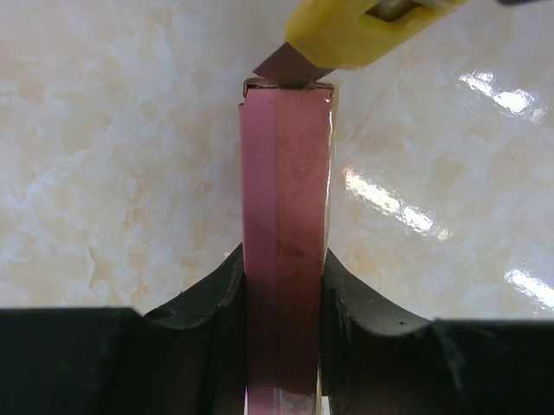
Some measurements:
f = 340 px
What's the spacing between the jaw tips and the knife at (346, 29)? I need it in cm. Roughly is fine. It's 10cm.
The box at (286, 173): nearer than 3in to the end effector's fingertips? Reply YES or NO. YES
